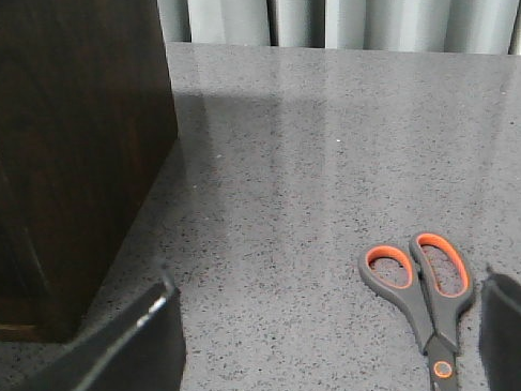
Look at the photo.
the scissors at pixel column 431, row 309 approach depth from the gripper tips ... 0.19 metres
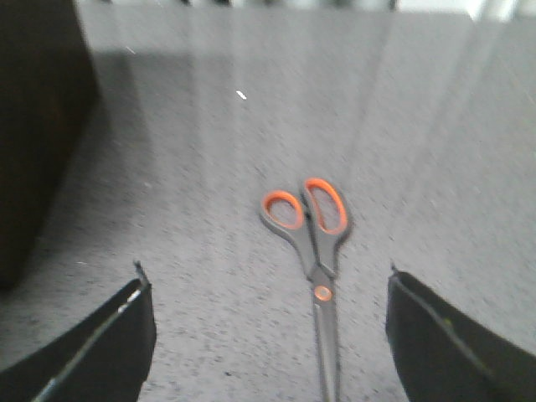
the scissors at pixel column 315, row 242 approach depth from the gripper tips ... 0.20 metres
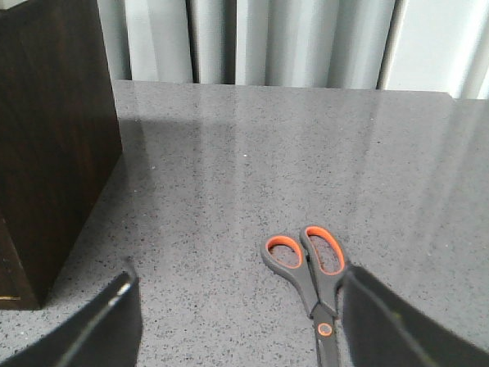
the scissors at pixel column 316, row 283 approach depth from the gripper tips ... 0.19 metres
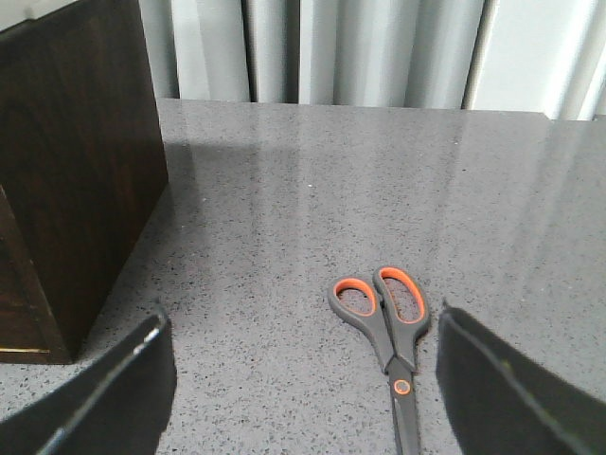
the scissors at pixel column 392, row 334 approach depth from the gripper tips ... 0.19 metres
